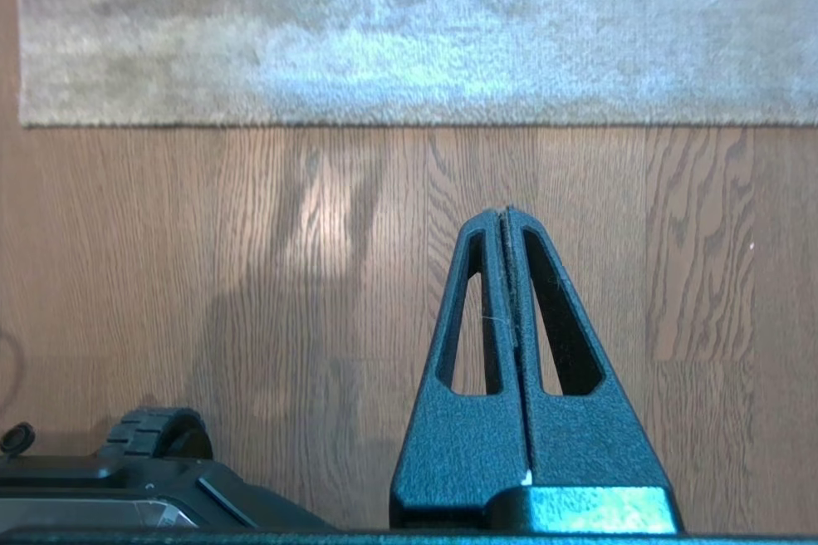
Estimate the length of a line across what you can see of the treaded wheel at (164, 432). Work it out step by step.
Actual size ≈ 9.5 cm
Edges: (109, 431), (206, 434)
Size in the image = √((206 − 109)² + (434 − 431)²) = 97 px
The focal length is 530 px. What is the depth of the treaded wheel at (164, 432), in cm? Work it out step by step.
Distance = focal length × actual size ÷ size in the image = 530 × 9.5 ÷ 97 = 51.9 cm
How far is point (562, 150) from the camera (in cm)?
60.9
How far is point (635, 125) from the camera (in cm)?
60.5
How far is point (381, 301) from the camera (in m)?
0.61
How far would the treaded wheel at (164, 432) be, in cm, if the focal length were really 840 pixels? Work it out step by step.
Distance = focal length × actual size ÷ size in the image = 840 × 9.5 ÷ 97 = 82.3 cm
